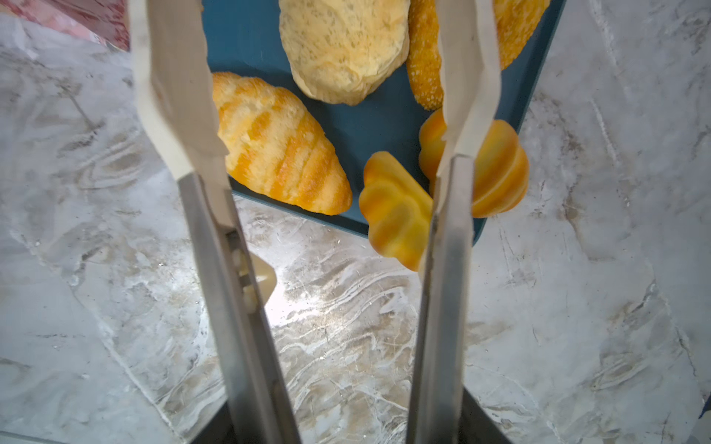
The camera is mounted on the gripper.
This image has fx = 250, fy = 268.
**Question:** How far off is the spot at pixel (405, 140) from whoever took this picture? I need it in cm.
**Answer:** I'd say 20.9 cm.

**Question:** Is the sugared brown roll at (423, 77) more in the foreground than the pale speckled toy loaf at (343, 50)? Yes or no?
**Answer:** no

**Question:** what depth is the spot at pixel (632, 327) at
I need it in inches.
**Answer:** Roughly 10.6 in.

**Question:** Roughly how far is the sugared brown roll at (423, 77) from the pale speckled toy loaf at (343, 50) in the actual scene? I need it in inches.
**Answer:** I'd say 2.6 in.

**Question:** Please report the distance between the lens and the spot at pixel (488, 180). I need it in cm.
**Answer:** It's 16.5 cm away.

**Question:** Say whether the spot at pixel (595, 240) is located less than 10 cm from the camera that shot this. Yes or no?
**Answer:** no

